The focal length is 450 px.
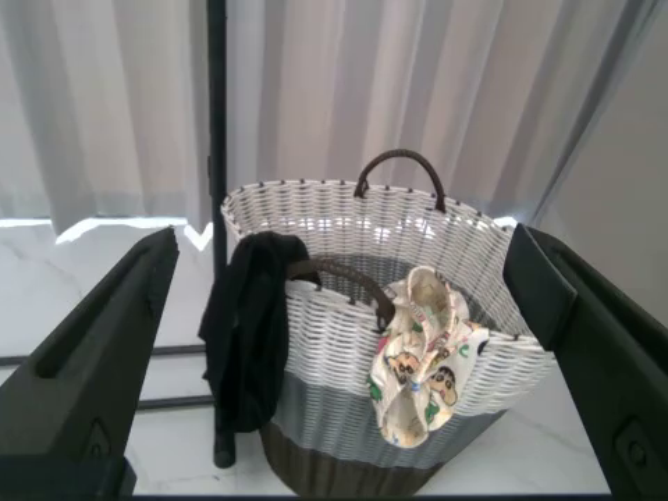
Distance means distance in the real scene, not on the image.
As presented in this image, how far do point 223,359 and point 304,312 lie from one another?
0.109 metres

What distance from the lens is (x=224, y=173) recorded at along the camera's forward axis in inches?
27.16

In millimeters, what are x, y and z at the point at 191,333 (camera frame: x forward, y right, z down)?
(1020, -330, 191)

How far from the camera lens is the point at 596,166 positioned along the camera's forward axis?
1.280m

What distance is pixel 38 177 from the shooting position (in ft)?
3.926

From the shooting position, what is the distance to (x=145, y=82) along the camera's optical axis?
3.714ft

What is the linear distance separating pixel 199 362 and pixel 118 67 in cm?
76.1

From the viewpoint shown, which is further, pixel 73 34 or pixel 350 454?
pixel 73 34

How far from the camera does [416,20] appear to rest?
1.178 m

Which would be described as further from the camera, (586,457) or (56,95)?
(56,95)

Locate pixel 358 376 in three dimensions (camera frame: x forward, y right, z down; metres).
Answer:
(0.555, 0.029, 0.155)

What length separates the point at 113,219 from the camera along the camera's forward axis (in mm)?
1307

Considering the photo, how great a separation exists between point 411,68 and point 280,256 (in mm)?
945

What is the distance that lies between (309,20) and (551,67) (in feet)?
2.381

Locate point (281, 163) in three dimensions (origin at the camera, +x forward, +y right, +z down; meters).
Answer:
(1.345, -0.158, -0.262)

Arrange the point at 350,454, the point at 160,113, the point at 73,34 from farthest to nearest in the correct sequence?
the point at 160,113 > the point at 73,34 > the point at 350,454

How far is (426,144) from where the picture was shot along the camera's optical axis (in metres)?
1.389

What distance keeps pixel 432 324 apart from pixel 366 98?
0.955 meters

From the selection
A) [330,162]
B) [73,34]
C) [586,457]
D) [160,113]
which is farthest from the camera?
[330,162]

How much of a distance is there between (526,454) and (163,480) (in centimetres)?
67.9

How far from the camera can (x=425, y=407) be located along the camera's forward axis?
0.519 metres

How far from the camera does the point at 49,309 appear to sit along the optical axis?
1.006 m

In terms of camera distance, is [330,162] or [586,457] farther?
[330,162]
